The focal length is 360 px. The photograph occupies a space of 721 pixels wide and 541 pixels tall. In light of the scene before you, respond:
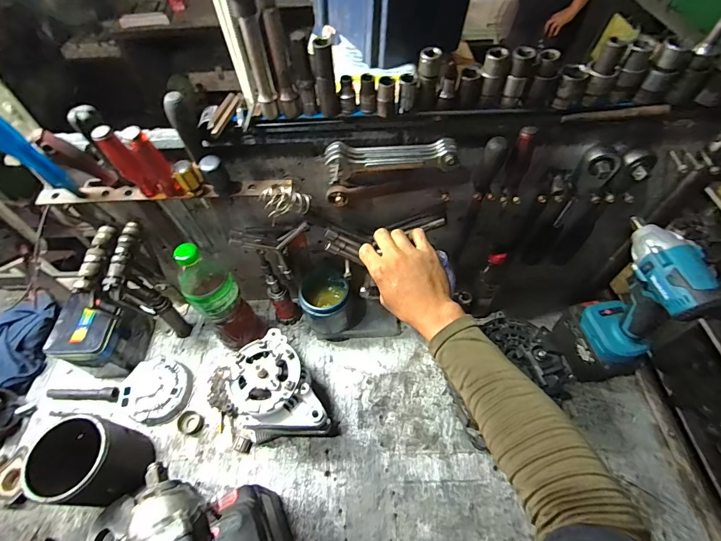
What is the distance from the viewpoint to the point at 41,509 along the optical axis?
1.878 feet

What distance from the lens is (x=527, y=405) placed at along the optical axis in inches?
13.46

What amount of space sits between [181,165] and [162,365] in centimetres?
41.3

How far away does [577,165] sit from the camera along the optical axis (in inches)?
18.86

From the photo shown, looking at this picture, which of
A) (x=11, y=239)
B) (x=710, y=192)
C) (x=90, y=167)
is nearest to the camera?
(x=90, y=167)

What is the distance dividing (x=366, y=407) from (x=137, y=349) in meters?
0.46

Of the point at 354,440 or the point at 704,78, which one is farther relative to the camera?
the point at 354,440

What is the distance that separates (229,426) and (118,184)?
1.385ft

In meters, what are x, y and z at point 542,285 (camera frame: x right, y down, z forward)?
(0.383, 0.032, 0.765)

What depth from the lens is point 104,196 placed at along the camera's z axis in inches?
18.51

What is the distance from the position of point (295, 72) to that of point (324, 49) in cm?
3.9

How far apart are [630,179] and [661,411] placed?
0.42 metres

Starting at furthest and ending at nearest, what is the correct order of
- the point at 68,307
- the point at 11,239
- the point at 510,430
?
the point at 68,307 > the point at 11,239 > the point at 510,430

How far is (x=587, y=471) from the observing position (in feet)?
0.96

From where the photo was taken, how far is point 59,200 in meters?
0.47

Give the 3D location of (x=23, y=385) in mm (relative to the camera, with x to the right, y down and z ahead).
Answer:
(-648, 222, 699)

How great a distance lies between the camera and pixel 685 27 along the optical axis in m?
1.25

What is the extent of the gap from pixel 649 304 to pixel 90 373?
956mm

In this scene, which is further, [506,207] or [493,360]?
[506,207]

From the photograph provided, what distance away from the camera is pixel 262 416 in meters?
0.52

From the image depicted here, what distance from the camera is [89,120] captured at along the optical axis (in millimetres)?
394

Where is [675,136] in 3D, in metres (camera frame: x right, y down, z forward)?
(0.392, -0.166, 0.452)
